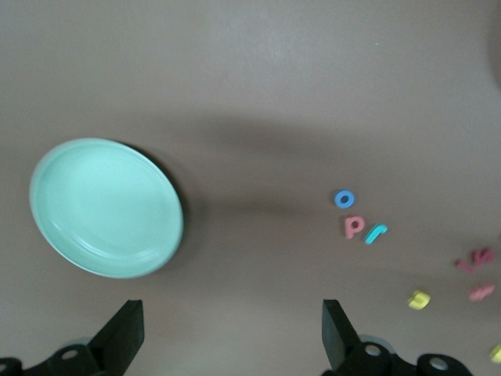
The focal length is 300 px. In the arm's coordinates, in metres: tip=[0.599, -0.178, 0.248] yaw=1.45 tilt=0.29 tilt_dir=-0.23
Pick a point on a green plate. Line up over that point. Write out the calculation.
Green plate: at (105, 208)
Spot straight below the gripper: (250, 168)
Offset right in the image ≈ -0.202 m
Offset up in the image ≈ -0.054 m
Image right, in the arm's axes = (cos(yaw), sin(yaw)) = (cos(1.45), sin(1.45)) = (0.121, 0.993)
Image up, in the arm's axes = (-sin(yaw), cos(yaw)) = (-0.993, 0.121)
Move = offset right · image right + offset up · image up = -0.202 · (0.121, 0.993) + (-0.054) · (-0.993, 0.121) = (0.029, -0.207) m
Target = tip + move = (0.599, -0.178) + (0.029, -0.207) = (0.628, -0.385) m
Distance to move = √(0.029² + (-0.207)²) = 0.209 m
Lined up already (within 0.02 m)? 0.209 ≥ 0.02, so no
